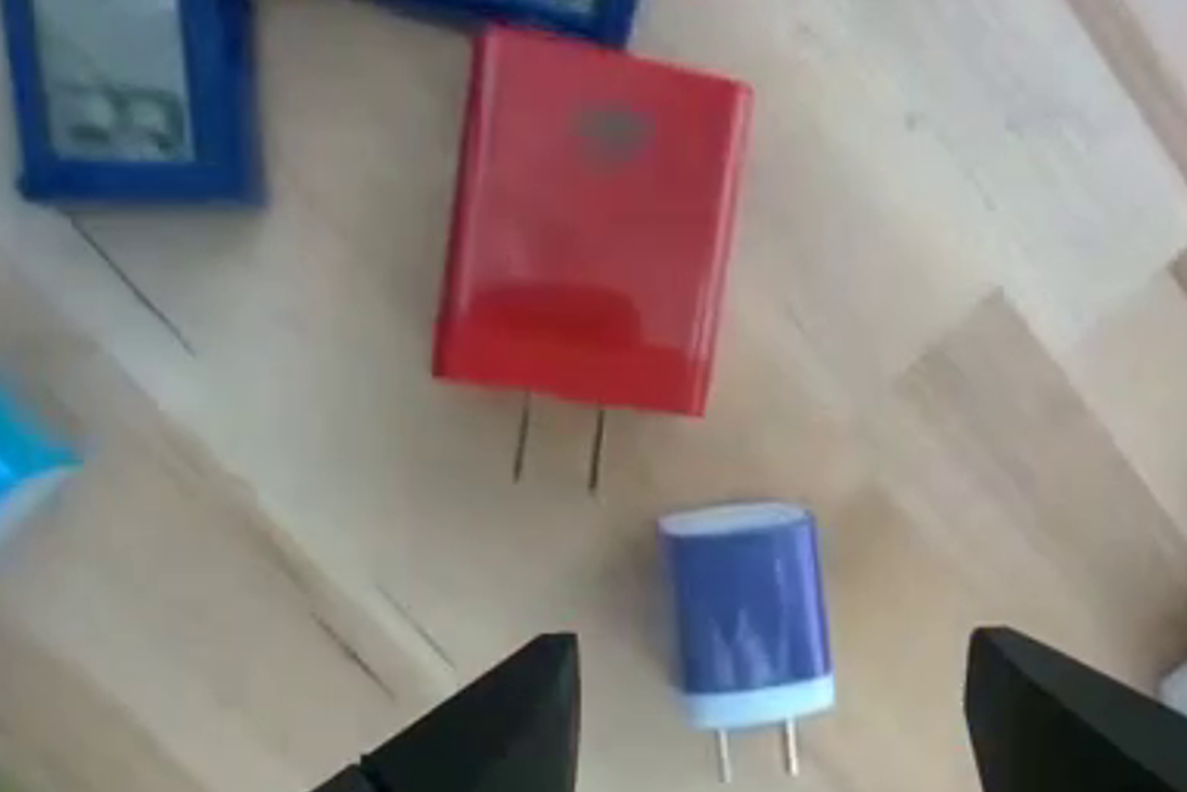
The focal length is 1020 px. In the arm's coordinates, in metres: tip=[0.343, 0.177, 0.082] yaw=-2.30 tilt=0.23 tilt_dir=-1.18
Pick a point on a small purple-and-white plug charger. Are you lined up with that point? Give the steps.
Small purple-and-white plug charger: pixel (744, 622)
Going straight down, the gripper lands at: (726, 568)
Gap right in the image ≈ 0.003 m
Gap up in the image ≈ -0.009 m
Image right, in the arm's axes = (cos(yaw), sin(yaw)) = (cos(-2.30), sin(-2.30)) = (-0.666, -0.746)
Image up, in the arm's axes = (-sin(yaw), cos(yaw)) = (0.746, -0.666)
Move = gap right × image right + gap up × image up = 0.003 × (-0.666, -0.746) + (-0.009) × (0.746, -0.666) = (-0.009, 0.004) m
Goal = tip + move = (0.343, 0.177) + (-0.009, 0.004) = (0.334, 0.181) m
Distance to move = √((-0.009)² + 0.004²) = 0.010 m
Lined up (within 0.02 m)? 0.010 < 0.02, so yes
